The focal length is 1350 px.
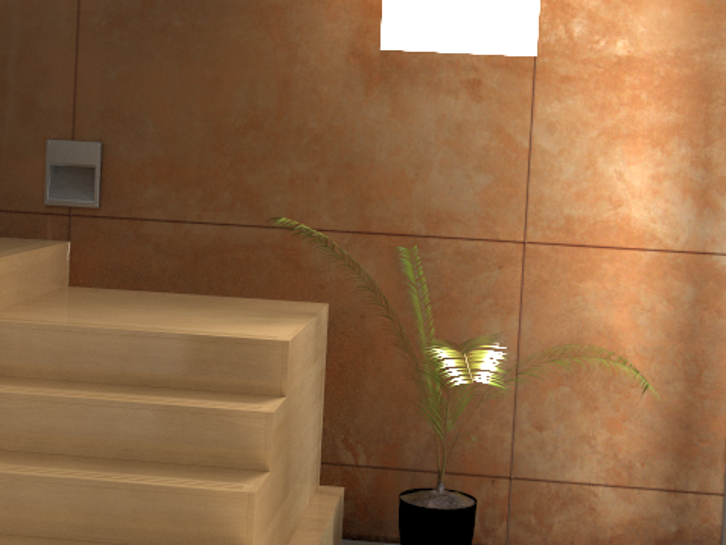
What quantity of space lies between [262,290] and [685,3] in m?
1.96

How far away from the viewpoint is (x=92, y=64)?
17.4 feet

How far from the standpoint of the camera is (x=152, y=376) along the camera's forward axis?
4.37 meters

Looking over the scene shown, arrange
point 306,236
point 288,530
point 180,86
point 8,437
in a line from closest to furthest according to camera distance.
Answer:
1. point 8,437
2. point 288,530
3. point 306,236
4. point 180,86

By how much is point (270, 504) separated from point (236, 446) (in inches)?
8.1

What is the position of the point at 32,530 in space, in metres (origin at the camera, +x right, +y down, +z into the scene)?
(-0.95, 0.74, 3.93)

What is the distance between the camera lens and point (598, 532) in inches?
208

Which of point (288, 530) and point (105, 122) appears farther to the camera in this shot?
point (105, 122)

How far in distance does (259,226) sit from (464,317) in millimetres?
878

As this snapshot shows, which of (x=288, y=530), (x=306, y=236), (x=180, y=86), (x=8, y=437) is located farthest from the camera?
(x=180, y=86)

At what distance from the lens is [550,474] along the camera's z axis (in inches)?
208

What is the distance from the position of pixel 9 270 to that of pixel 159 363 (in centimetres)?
75

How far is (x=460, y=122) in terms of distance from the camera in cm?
518

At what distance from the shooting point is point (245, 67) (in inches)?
206

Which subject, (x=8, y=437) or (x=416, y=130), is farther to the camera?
(x=416, y=130)

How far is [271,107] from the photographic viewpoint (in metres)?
5.25

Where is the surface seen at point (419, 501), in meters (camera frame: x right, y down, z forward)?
(0.20, 0.83, 4.95)

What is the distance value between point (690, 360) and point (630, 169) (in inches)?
29.9

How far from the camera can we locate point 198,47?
525 centimetres

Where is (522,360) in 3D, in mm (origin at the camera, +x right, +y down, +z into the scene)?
(616, 336, 5246)

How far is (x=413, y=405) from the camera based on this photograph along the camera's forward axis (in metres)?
5.30

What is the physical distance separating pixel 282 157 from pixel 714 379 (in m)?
1.86
